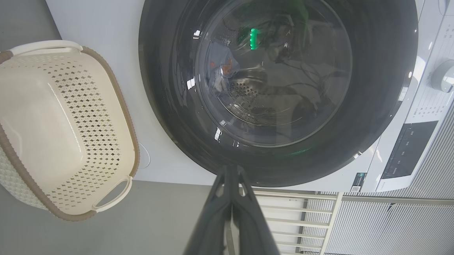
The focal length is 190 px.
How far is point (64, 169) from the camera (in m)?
0.41
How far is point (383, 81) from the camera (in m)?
0.29
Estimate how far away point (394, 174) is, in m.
0.42
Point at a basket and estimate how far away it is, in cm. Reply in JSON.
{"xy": [115, 97], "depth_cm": 40.6}
